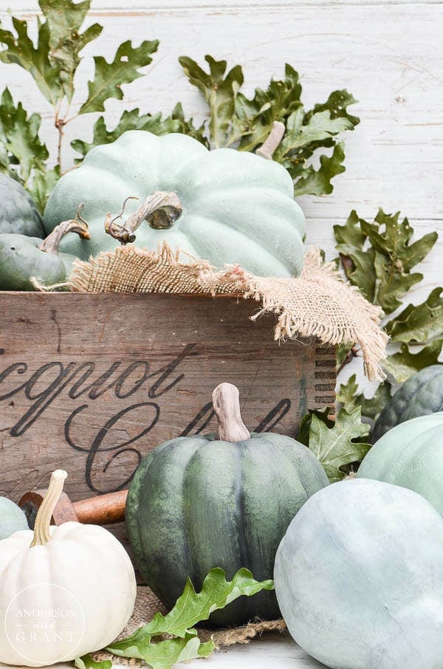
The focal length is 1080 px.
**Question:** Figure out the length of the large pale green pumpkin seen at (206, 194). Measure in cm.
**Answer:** 22.9 cm.

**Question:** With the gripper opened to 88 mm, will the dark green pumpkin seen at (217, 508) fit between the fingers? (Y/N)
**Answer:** N.

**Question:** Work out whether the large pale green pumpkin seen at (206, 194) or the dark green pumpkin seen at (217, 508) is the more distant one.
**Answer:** The large pale green pumpkin.

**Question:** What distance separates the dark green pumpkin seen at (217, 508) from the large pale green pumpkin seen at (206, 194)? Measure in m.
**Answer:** 0.317 m.

